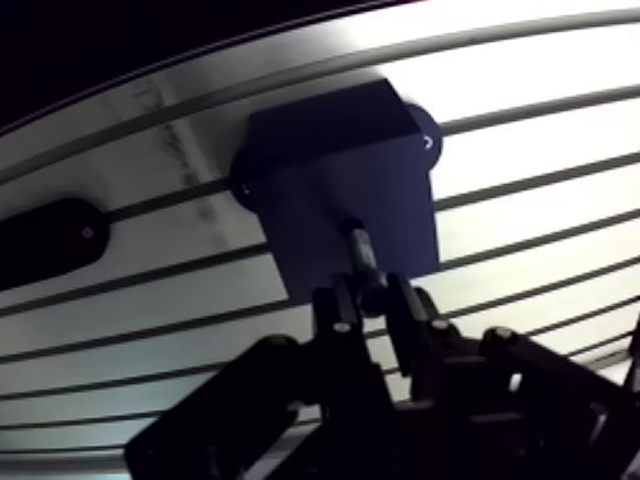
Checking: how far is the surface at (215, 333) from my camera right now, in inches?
13.6
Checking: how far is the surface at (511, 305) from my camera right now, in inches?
14.0
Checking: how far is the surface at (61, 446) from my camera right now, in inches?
17.1
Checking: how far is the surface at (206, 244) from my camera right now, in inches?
11.7
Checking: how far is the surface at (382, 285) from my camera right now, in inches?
6.9
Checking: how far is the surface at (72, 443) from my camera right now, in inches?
16.9
